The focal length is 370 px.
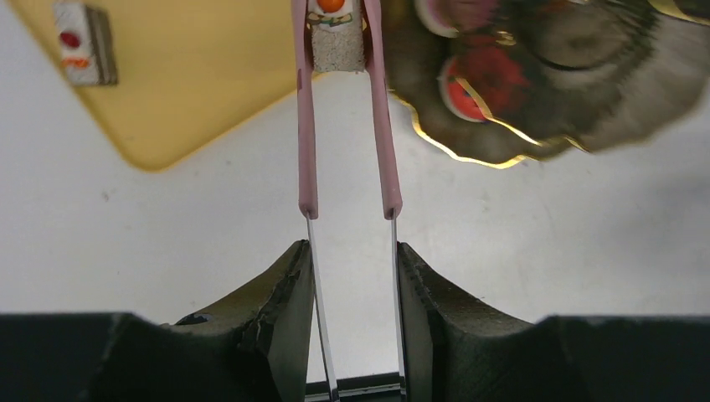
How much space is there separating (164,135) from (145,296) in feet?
0.598

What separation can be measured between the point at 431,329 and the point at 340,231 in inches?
12.50

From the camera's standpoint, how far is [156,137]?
0.356m

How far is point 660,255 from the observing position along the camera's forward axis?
404 mm

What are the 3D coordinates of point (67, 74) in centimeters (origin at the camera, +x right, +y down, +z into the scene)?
(-25.6, -11.3, 31.3)

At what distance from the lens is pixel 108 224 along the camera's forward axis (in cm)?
38.0

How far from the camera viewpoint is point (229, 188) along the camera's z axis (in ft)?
1.224

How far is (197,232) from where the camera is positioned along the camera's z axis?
38.4 centimetres

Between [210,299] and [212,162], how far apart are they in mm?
154

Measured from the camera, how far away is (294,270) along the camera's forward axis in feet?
0.350

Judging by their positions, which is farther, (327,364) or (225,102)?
(327,364)

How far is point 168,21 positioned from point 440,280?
360 mm

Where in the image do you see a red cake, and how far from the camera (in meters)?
(469, 88), 0.318 meters

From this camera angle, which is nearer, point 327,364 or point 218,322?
point 218,322

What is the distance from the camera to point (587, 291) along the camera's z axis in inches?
16.24

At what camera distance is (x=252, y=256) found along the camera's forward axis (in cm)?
39.2

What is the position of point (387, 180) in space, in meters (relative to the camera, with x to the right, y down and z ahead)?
(0.011, -0.010, 0.143)

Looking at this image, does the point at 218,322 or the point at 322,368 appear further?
the point at 322,368
